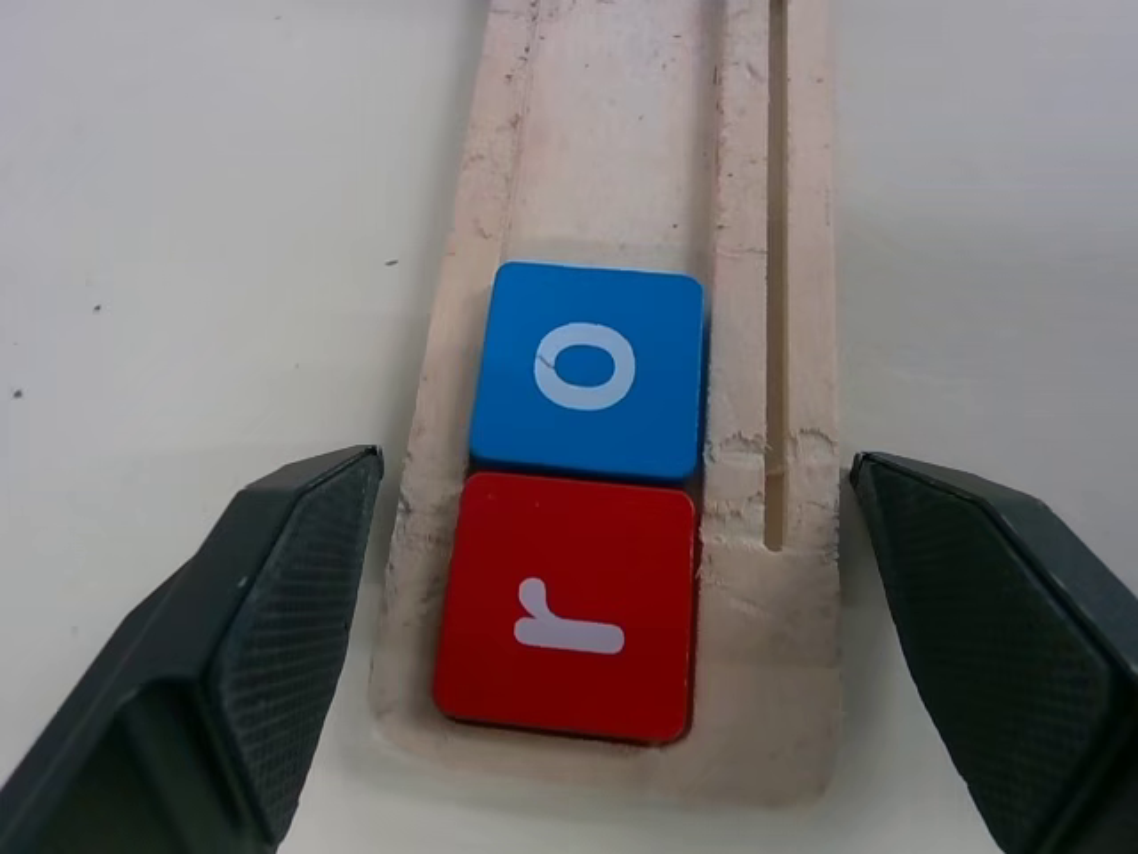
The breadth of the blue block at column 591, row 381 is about 3.0 centimeters.
